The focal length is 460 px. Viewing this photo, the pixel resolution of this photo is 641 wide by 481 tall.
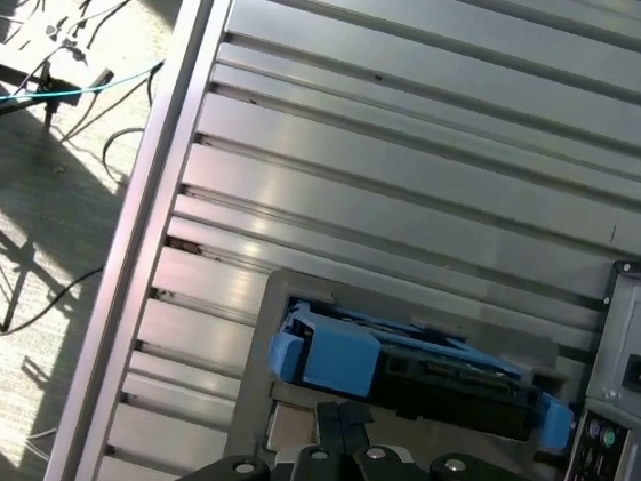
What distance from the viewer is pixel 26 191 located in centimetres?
115.6

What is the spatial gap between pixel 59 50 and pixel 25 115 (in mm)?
192

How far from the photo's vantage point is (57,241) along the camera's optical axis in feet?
3.781

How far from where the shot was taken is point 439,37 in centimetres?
34.9

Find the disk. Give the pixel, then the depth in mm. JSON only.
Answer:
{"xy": [427, 373], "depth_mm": 179}

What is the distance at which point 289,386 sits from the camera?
312 mm

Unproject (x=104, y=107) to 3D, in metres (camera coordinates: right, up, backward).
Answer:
(-0.568, 0.348, -1.179)

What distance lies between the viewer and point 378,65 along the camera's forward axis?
34.6 cm

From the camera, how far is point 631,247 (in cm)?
34.2

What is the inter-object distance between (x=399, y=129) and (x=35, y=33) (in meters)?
1.227

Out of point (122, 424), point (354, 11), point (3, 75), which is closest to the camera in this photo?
point (122, 424)

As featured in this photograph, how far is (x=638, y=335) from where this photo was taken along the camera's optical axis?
31.2 centimetres

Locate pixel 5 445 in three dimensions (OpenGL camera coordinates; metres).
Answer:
(-0.808, -0.524, -1.121)

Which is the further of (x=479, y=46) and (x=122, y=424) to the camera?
(x=479, y=46)

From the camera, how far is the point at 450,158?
34.5 centimetres

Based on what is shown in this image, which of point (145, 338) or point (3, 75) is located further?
point (3, 75)

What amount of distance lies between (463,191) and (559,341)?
5.21 inches

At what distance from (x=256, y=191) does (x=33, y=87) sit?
3.654ft
